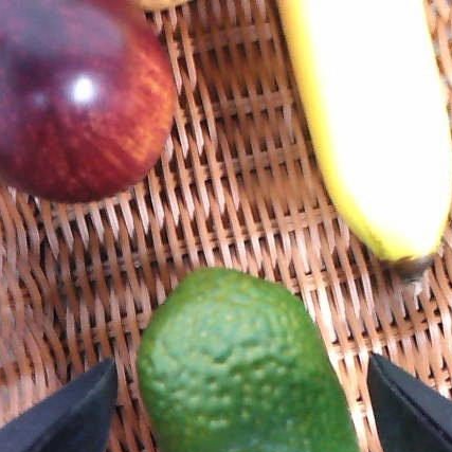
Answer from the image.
Q: If the camera photo were rotated 360 degrees, which side of the avocado would the red apple appear on: right or left?
A: left
Q: Sweeping your eyes across the image from left to right, which do you reach first, the red apple or the avocado?
A: the red apple
Q: A scan reads the image's pixels row by row starting from the top. Which does it reach first, the avocado or the yellow banana?
A: the yellow banana
Q: Using clock directions with 12 straight ahead, is the yellow banana nearer 3 o'clock or 9 o'clock for someone in front of the camera facing it?
A: 9 o'clock
